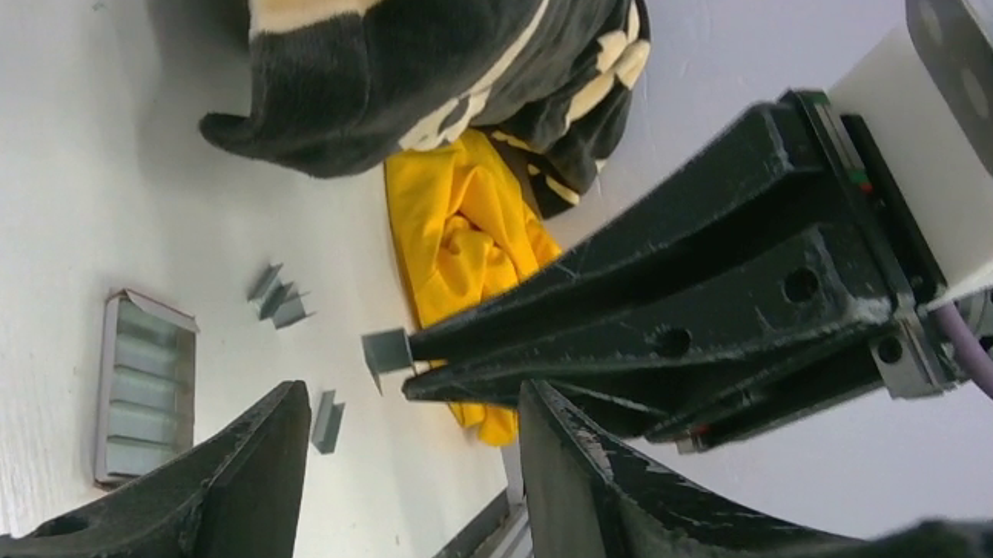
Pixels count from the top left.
* **remaining TCP advance to the yellow cloth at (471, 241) (mm):** 323
* **end effector approach distance the black blanket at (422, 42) (mm):** 179
